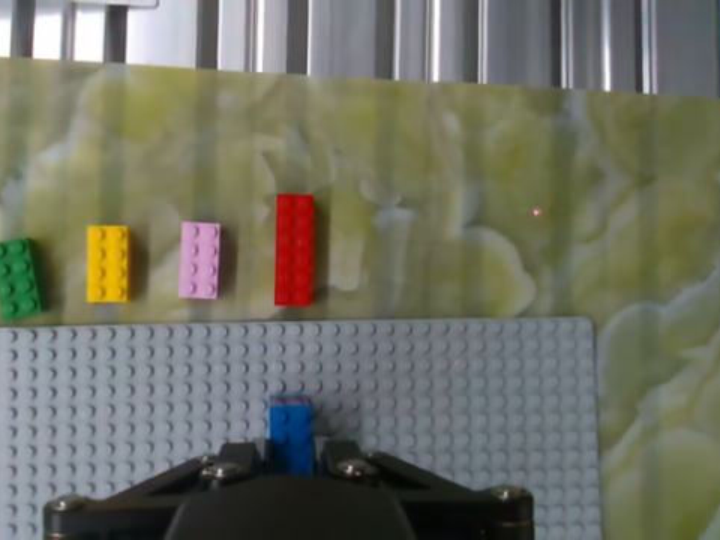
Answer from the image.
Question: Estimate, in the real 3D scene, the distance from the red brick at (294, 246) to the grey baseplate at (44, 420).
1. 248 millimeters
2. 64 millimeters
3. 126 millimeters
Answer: 3

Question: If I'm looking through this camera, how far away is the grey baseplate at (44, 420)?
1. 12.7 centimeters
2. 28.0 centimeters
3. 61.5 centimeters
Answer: 2

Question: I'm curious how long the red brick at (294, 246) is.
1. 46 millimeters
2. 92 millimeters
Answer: 1

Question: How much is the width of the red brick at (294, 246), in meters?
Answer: 0.016 meters

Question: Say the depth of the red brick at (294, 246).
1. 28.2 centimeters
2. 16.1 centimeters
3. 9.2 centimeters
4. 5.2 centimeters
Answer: 1

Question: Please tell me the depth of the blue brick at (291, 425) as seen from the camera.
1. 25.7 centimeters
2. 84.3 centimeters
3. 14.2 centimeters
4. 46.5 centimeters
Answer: 1

